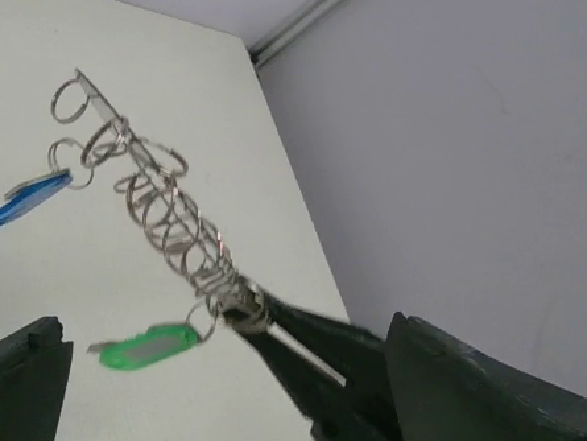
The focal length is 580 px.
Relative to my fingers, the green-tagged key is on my left.
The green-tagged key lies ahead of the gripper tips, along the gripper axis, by 0.051 metres.
